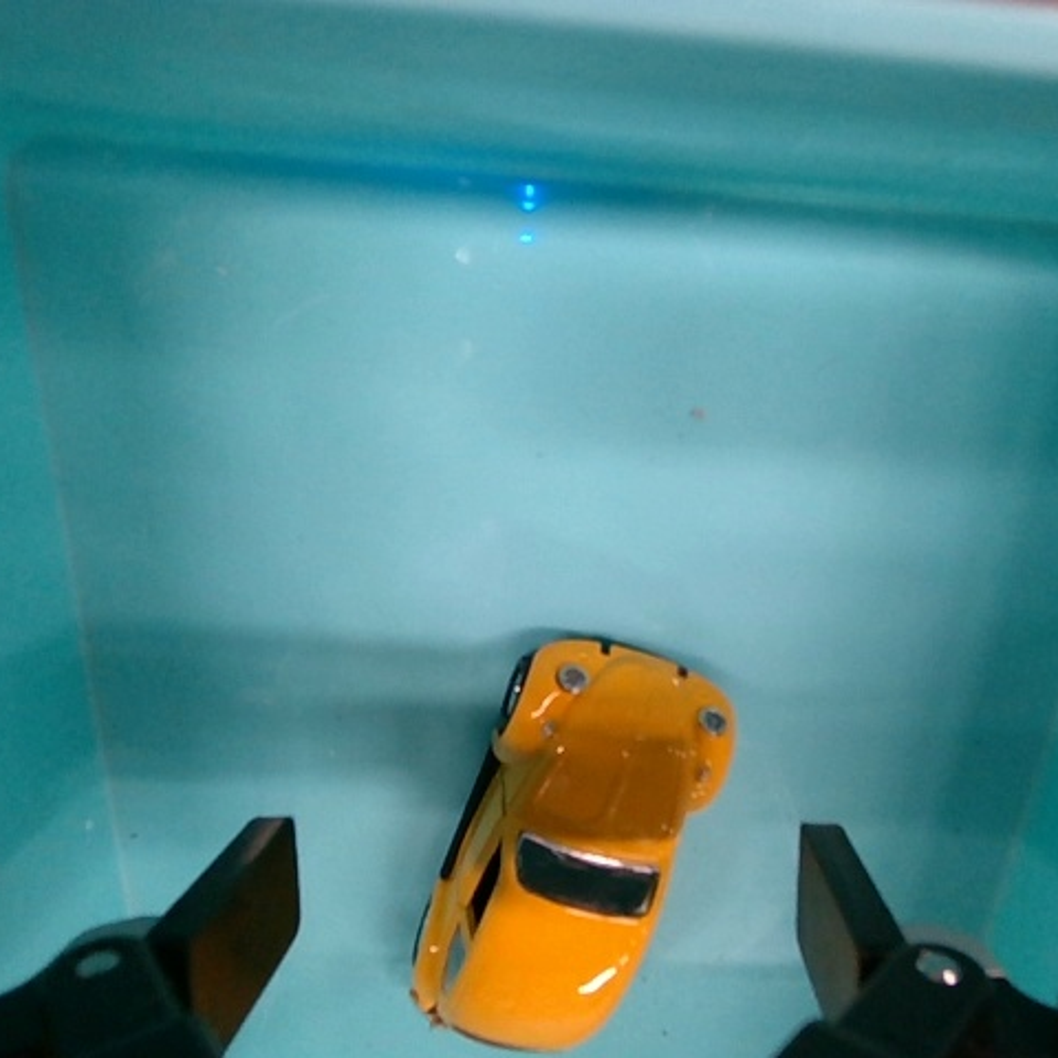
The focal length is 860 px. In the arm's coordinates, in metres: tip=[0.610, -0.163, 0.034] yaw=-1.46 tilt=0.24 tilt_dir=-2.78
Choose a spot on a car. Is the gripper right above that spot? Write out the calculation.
Car: pixel (574, 871)
Going straight down, the gripper lands at: (555, 837)
Gap right in the picture ≈ 0.003 m
Gap up in the picture ≈ -0.006 m
Picture right, in the arm's axes = (cos(yaw), sin(yaw)) = (cos(-1.46), sin(-1.46)) = (0.111, -0.994)
Picture up, in the arm's axes = (-sin(yaw), cos(yaw)) = (0.994, 0.111)
Move = gap right × picture right + gap up × picture up = 0.003 × (0.111, -0.994) + (-0.006) × (0.994, 0.111) = (-0.006, -0.004) m
Target = tip + move = (0.610, -0.163) + (-0.006, -0.004) = (0.604, -0.167) m
Length of the move = √((-0.006)² + (-0.004)²) = 0.007 m
Lined up (within 0.02 m)? 0.007 < 0.02, so yes
